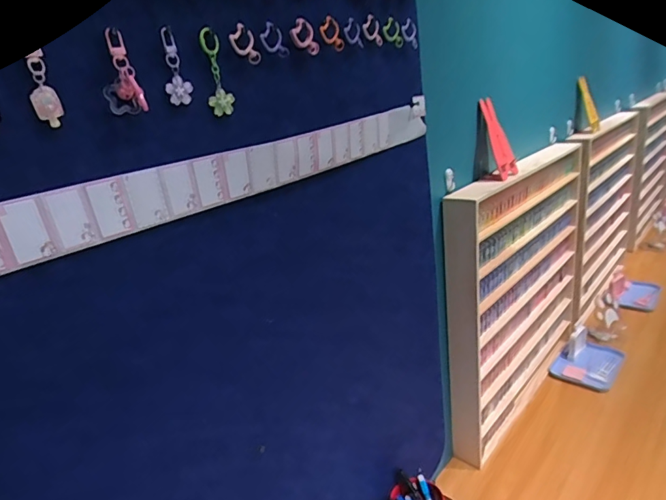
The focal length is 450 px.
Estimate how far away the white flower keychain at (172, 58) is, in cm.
40.1
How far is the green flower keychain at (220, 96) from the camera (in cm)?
43.1
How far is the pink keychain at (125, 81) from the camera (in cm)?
36.3
